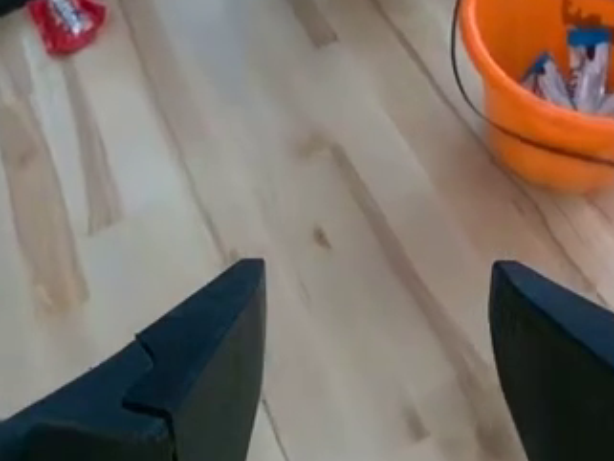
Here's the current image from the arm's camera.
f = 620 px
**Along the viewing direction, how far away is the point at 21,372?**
45.3 cm

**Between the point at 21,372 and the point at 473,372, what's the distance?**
31.2 cm

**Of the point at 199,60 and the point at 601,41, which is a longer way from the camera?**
The point at 199,60

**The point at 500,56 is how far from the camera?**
43.5 cm

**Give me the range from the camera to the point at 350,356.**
41.9 cm

